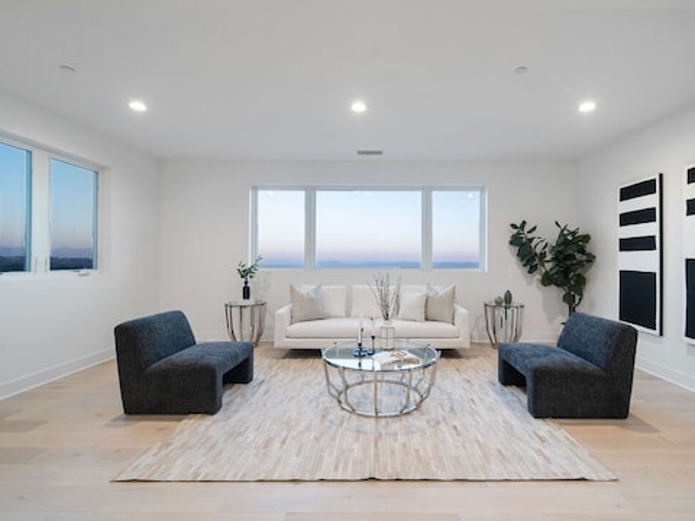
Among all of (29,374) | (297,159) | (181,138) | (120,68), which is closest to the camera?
(120,68)

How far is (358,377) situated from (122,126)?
3.75m

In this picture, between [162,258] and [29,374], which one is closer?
[29,374]

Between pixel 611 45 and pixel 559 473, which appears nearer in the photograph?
pixel 559 473

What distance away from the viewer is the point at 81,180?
4.53 metres

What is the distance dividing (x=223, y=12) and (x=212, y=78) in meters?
0.91

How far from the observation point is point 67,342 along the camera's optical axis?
410 cm

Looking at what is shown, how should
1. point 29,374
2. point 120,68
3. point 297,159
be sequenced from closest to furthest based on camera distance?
point 120,68 → point 29,374 → point 297,159

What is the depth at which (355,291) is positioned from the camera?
5185 mm

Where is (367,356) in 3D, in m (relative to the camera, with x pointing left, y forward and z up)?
(-0.18, 3.08, -0.81)

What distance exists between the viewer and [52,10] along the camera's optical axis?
235 centimetres

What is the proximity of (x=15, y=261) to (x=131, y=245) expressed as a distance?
1.42 meters

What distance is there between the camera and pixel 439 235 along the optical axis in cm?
557

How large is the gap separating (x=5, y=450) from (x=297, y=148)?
389 cm

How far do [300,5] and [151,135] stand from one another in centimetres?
320

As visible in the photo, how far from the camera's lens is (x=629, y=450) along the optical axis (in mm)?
2199

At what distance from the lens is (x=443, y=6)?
204 cm

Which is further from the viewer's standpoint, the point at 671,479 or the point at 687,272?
the point at 687,272

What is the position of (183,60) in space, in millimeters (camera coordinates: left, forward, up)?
(1188, 2809, 1473)

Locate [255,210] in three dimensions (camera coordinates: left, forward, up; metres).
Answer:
(1.39, 5.81, 0.77)

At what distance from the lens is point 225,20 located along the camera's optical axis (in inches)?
91.6

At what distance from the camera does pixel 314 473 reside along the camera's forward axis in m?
2.11

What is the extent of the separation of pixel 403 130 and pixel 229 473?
11.7 ft
